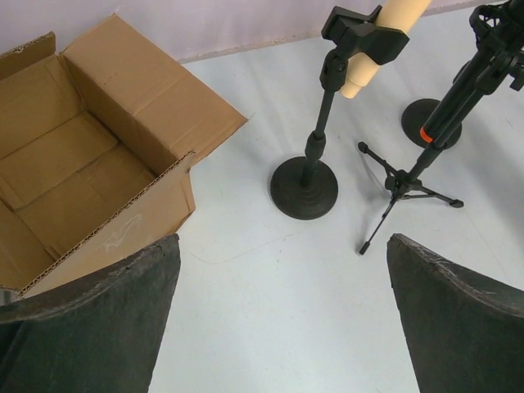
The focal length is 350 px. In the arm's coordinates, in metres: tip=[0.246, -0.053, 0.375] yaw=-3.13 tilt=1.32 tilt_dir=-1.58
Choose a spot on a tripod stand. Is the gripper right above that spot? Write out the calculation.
Tripod stand: pixel (509, 24)
Going straight down, the gripper lands at: (271, 329)
Gap right in the image ~ 0.234 m
Gap up in the image ~ 0.260 m
Image right, in the arm's axes = (cos(yaw), sin(yaw)) = (cos(-3.13), sin(-3.13)) = (-1.000, -0.012)
Image up, in the arm's axes = (-sin(yaw), cos(yaw)) = (0.012, -1.000)
Move = gap right * image right + gap up * image up = 0.234 * (-1.000, -0.012) + 0.260 * (0.012, -1.000) = (-0.231, -0.263) m
Target = tip + move = (0.246, -0.053) + (-0.231, -0.263) = (0.015, -0.316) m
Length of the move = sqrt((-0.231)**2 + (-0.263)**2) = 0.350 m
Lined up (within 0.02 m)? 0.350 >= 0.02, so no
